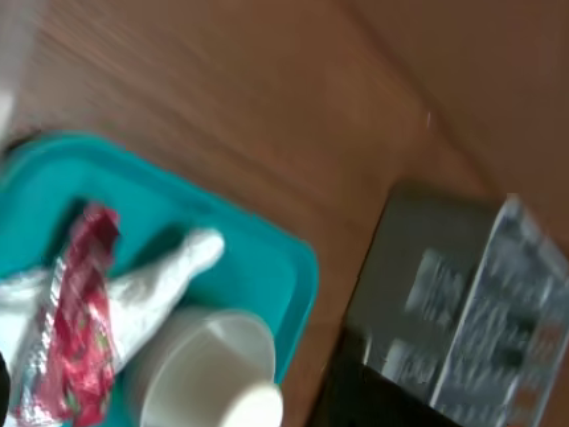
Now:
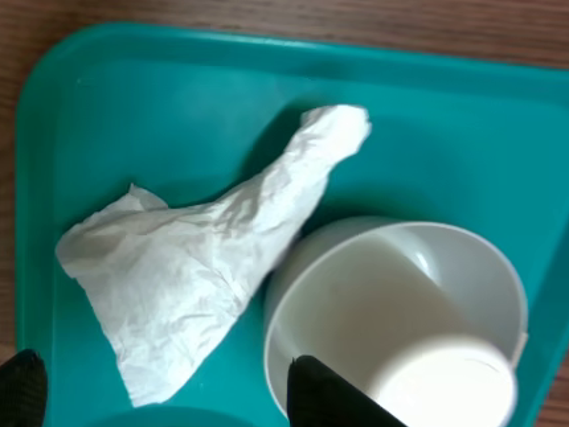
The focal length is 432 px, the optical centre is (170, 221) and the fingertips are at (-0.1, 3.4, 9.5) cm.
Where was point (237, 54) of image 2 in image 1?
[152, 181]
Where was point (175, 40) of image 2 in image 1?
[122, 161]
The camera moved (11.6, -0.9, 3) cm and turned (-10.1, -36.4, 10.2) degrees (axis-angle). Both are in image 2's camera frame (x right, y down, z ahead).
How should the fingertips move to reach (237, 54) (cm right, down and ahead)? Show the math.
Same point in image 1: (152, 181)
Lens distortion: small
With the camera's turn undone = (152, 181) rotated by (10.1, 36.4, -10.2) degrees = (448, 59)
Parallax in x = 448 − 237 = 211 px
Pixels from centre = 448 − 170 = 278 px
Depth = (focal length × move right − pixels from centre × move ahead) ÷ parallax = (432 × 11.6 − 278 × 3) ÷ 211 = (5011.2 − 834) ÷ 211 = 4177.2 ÷ 211 = 19.8 cm
Right of the camera = (x − centre x) × depth ÷ focal length = (237 − 170) × 19.8 ÷ 432 = 3.1 cm
Down from the camera = (y − centre y) × depth ÷ focal length = (54 − 221) × 19.8 ÷ 432 = -7.7 cm
Offset = (right, down, depth) − fingertips = (3.1, -7.7, 19.8) − (-0.1, 3.4, 9.5) = (3.2, -11.1, 10.3) cm
Between the fingers? no
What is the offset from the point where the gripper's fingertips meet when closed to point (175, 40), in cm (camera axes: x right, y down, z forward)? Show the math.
Same point in image 1: (122, 161)
Lens distortion: small
With the camera's turn undone = (122, 161) rotated by (10.1, 36.4, -10.2) degrees = (403, 47)
Parallax in x = 403 − 175 = 228 px
Pixels from centre = 403 − 170 = 233 px
Depth = (focal length × move right − pixels from centre × move ahead) ÷ parallax = (432 × 11.6 − 233 × 3) ÷ 228 = (5011.2 − 699) ÷ 228 = 4312.2 ÷ 228 = 18.9 cm
Right of the camera = (x − centre x) × depth ÷ focal length = (175 − 170) × 18.9 ÷ 432 = 0.2 cm
Down from the camera = (y − centre y) × depth ÷ focal length = (40 − 221) × 18.9 ÷ 432 = -7.9 cm
Offset = (right, down, depth) − fingertips = (0.2, -7.9, 18.9) − (-0.1, 3.4, 9.5) = (0.3, -11.3, 9.4) cm
Between the fingers? no
